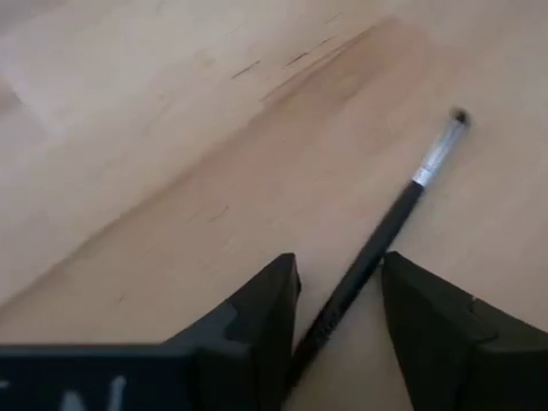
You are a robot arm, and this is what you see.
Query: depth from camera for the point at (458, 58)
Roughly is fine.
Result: 12 centimetres.
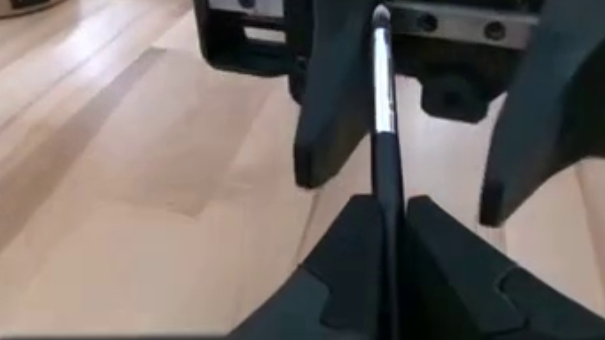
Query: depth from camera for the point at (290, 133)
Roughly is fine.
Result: 32 centimetres.
